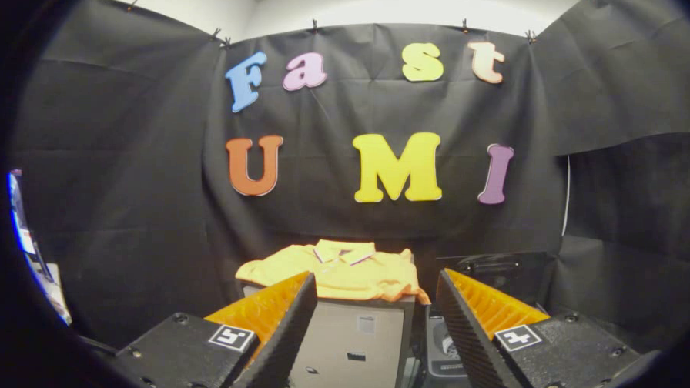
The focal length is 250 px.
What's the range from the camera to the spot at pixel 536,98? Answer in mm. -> Approximately 922 mm.
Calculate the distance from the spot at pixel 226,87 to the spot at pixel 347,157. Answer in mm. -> Approximately 958 mm.
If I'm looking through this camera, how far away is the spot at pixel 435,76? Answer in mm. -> Approximately 1039 mm.
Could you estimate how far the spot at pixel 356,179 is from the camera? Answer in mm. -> Approximately 1148 mm.
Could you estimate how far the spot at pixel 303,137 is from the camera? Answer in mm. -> Approximately 1195 mm.
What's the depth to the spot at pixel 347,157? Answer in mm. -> Approximately 1147 mm.
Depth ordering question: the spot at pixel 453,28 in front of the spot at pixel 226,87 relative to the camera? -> Yes.
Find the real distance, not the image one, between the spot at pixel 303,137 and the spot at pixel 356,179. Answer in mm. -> Approximately 356 mm.
